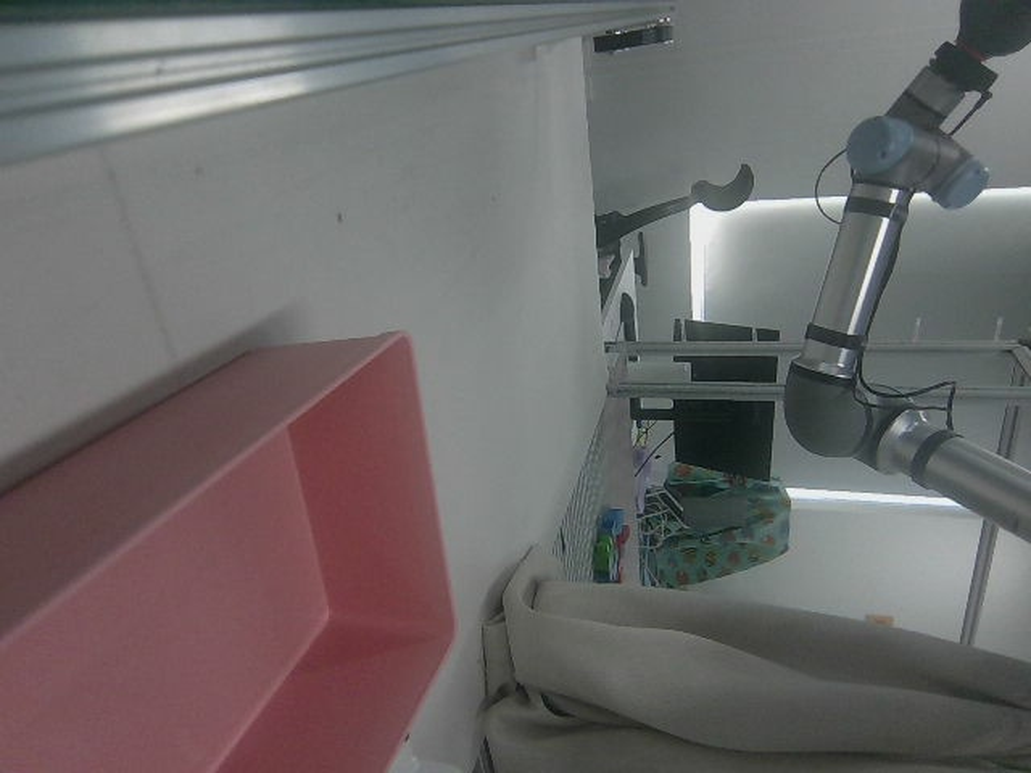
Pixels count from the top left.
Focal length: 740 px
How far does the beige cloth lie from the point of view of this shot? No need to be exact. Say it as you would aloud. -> Eight hundred thirty-nine millimetres
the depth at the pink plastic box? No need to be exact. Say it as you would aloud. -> Four hundred seventy-two millimetres
